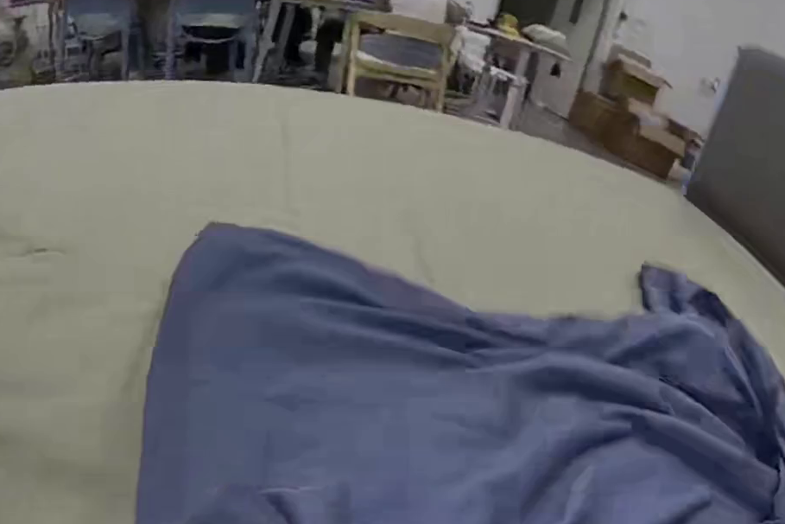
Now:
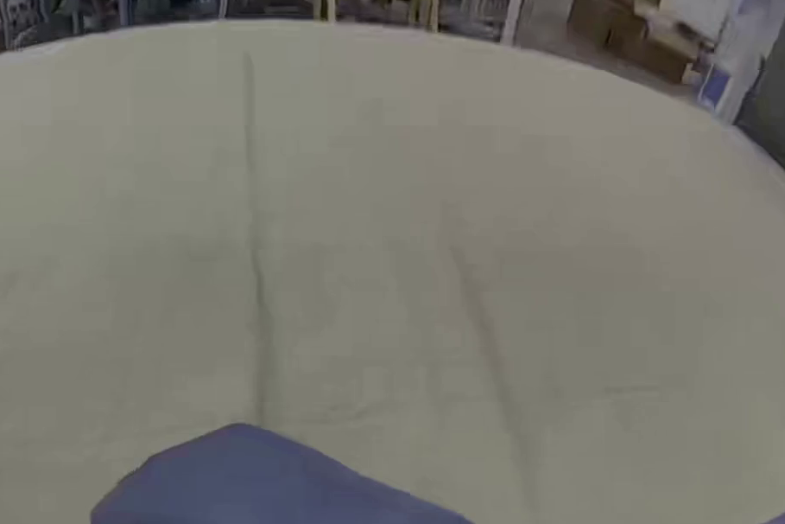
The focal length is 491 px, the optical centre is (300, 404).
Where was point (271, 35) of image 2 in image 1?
[301, 99]
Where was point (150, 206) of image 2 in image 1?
[225, 173]
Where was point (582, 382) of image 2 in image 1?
[470, 267]
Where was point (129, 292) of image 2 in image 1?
[215, 204]
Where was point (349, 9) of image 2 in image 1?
[366, 92]
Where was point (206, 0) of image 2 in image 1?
[241, 71]
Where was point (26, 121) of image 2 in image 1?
[128, 124]
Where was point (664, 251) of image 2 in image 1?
[553, 232]
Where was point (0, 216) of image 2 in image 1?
[124, 166]
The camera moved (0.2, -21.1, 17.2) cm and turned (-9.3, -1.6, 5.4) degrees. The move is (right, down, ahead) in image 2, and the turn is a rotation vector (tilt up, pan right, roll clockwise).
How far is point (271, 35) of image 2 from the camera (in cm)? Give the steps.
In image 1: (301, 99)
Lens distortion: too large to triangulate
Depth by eye ≈ 62.5 cm
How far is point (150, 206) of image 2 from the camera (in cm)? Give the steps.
In image 1: (225, 173)
Lens distortion: too large to triangulate
Depth by eye ≈ 32.9 cm
